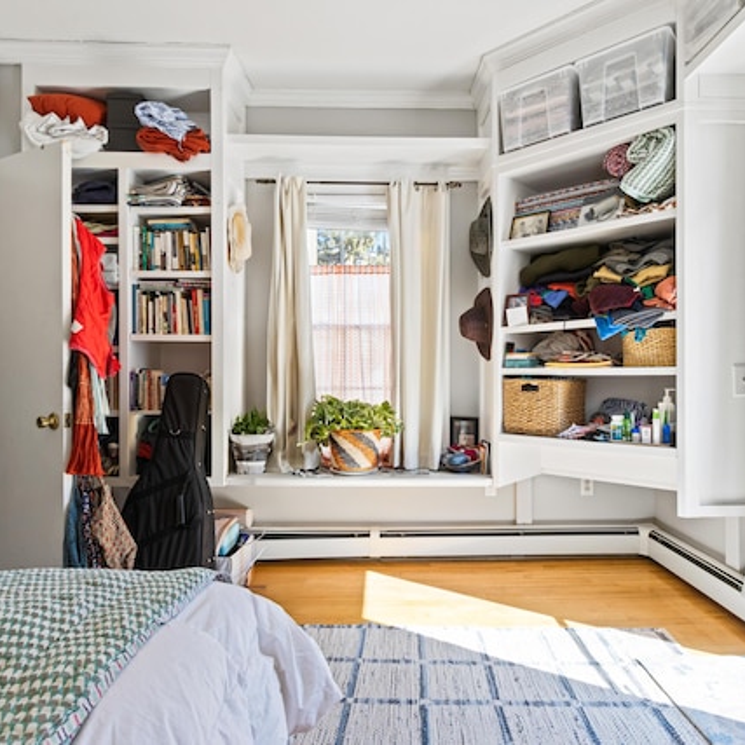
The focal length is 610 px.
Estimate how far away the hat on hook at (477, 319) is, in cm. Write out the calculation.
Edges: (485, 287), (485, 360)
Real size ~ 38.9 cm
Size in the image = 360 - 287 = 73 px
Distance = focal length * real size / size in the image = 610 * 38.9 / 73 = 325.1 cm
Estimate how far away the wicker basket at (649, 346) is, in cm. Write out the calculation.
Edges: (621, 346), (676, 346)
Real size ~ 23.0 cm
Size in the image = 676 - 621 = 55 px
Distance = focal length * real size / size in the image = 610 * 23.0 / 55 = 255.1 cm
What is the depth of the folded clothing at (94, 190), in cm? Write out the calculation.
Edges: (72, 193), (117, 193)
Real size ~ 22.3 cm
Size in the image = 117 - 72 = 45 px
Distance = focal length * real size / size in the image = 610 * 22.3 / 45 = 302.3 cm
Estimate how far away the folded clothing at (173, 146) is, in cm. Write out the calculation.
Edges: (136, 143), (210, 145)
Real size ~ 35.8 cm
Size in the image = sqrt((210 - 136)**2 + (145 - 143)**2) = 74 px
Distance = focal length * real size / size in the image = 610 * 35.8 / 74 = 295.1 cm
